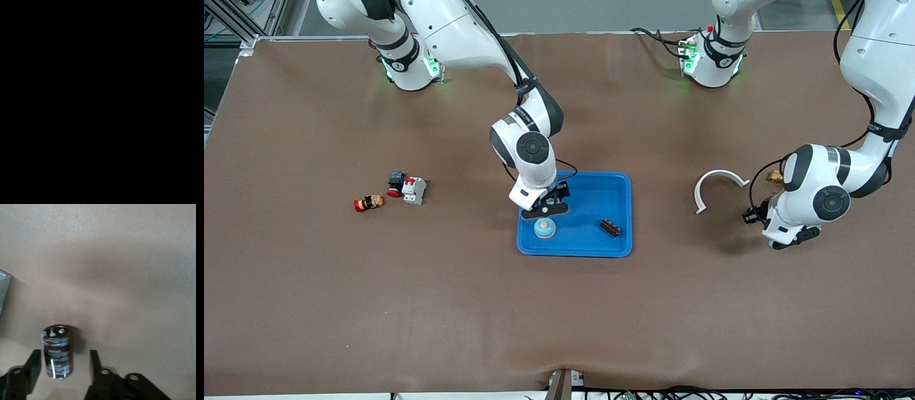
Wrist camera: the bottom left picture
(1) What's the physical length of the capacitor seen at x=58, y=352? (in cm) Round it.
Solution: About 5 centimetres.
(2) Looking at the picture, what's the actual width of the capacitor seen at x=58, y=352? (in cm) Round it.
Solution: About 3 centimetres.
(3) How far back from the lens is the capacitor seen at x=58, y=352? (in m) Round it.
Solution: About 0.14 metres.
